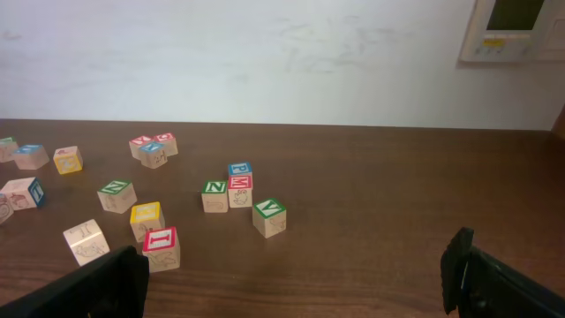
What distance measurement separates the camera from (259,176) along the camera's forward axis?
45.0cm

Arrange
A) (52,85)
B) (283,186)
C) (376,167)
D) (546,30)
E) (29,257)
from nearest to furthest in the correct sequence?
1. (29,257)
2. (283,186)
3. (376,167)
4. (546,30)
5. (52,85)

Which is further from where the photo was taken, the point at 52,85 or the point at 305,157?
the point at 52,85

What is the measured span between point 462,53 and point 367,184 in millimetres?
333

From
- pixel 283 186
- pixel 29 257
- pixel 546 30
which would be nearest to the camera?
pixel 29 257

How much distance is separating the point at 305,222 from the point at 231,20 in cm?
39.4

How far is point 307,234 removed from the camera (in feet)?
1.117

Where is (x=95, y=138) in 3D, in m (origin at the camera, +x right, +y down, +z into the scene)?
(-0.364, -0.039, 0.562)

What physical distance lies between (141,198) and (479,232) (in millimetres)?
440

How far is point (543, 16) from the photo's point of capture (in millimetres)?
499

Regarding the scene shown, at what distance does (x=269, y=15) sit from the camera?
522 millimetres

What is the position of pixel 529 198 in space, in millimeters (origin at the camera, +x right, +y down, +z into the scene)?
(357, 58, 406)

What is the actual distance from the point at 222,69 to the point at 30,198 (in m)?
0.372

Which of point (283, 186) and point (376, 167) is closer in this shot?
point (283, 186)

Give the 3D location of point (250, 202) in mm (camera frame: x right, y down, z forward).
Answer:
(-39, 59, 380)

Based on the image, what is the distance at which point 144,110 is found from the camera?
24.54 inches

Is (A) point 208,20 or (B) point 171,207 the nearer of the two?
(B) point 171,207

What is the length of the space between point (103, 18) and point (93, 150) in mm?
250

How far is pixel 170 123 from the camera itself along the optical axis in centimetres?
63.1

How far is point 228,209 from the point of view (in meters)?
0.377

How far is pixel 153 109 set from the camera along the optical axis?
622 mm

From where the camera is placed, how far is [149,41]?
55.1cm

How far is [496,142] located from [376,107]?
242 mm
